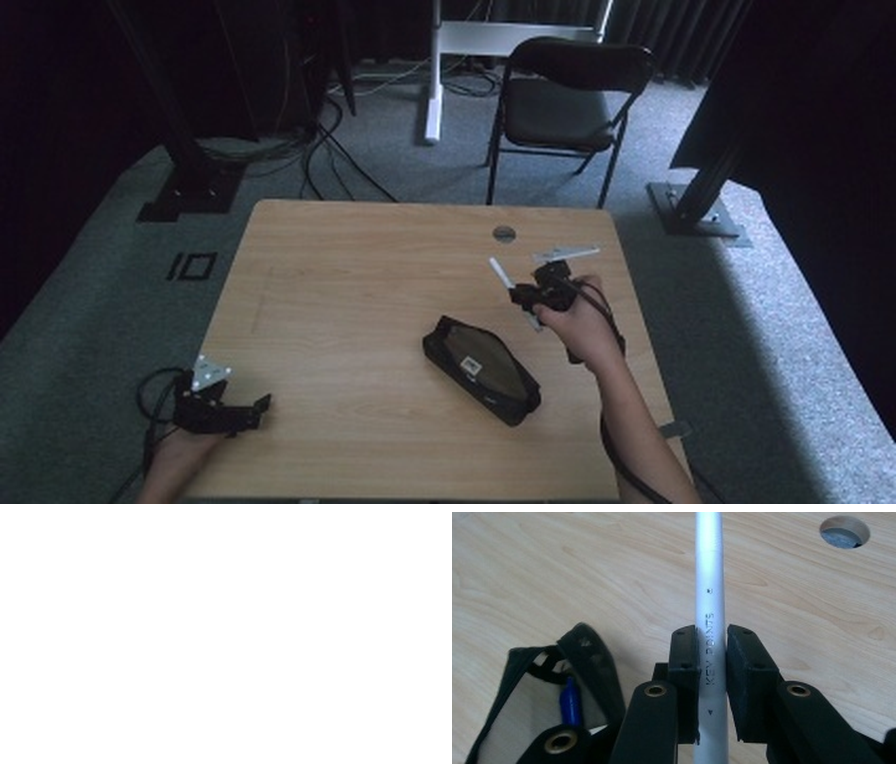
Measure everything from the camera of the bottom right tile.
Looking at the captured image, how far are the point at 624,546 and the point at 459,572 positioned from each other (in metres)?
0.21

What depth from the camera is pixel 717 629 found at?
9.9 centimetres

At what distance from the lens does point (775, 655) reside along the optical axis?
23.1cm

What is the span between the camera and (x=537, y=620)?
29.1cm

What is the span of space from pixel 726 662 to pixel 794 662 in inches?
6.02

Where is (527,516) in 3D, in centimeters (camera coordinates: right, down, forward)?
(-20.3, -16.8, 37.8)

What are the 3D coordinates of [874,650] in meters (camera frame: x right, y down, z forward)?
(0.169, 0.010, 0.219)

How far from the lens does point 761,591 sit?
263 millimetres

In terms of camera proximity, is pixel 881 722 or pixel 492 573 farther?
pixel 492 573

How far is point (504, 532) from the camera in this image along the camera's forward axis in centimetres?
36.9

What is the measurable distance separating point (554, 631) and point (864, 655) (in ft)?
0.95

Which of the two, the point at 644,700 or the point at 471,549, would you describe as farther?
the point at 471,549

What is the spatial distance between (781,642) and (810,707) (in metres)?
0.18

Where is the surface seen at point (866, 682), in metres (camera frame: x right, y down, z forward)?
(0.155, 0.036, 0.209)

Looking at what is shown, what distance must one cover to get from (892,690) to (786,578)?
133 millimetres

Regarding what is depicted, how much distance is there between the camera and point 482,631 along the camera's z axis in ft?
0.97

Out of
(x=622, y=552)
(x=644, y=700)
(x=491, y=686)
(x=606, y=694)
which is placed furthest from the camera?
(x=622, y=552)

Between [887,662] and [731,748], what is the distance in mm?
147

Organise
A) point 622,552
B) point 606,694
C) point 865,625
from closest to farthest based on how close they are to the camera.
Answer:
1. point 606,694
2. point 865,625
3. point 622,552

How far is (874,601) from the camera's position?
239mm

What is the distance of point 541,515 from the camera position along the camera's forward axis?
0.38 metres

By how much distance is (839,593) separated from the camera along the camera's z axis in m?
0.25
